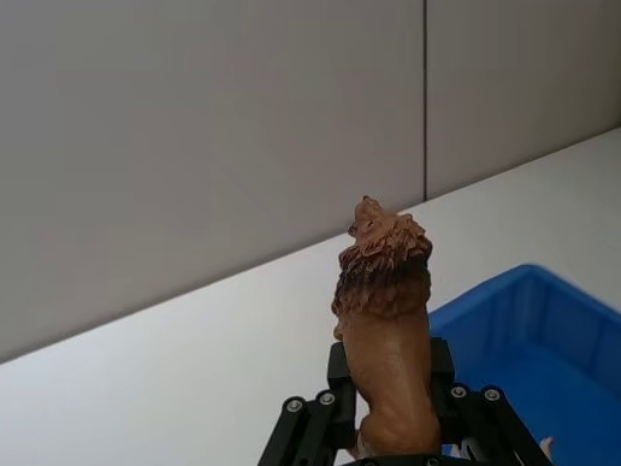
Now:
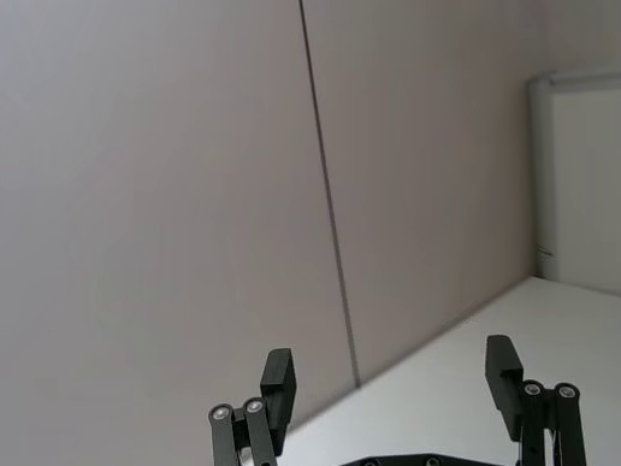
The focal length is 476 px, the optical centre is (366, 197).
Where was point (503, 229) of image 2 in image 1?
[603, 68]
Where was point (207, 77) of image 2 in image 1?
out of view
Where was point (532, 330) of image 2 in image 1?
[613, 176]
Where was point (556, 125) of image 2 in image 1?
out of view
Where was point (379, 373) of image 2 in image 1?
[447, 193]
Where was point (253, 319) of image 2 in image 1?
[331, 113]
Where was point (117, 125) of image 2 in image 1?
out of view
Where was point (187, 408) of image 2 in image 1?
[264, 187]
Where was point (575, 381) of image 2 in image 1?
out of view
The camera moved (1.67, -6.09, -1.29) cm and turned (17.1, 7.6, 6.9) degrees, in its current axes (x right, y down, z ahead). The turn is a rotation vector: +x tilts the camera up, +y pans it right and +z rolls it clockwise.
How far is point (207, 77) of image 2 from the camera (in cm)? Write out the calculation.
Same point in image 1: out of view, so can't triangulate
Depth ≈ 45.8 cm
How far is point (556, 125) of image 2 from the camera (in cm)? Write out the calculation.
Same point in image 1: out of view, so can't triangulate
Depth ≈ 79.0 cm
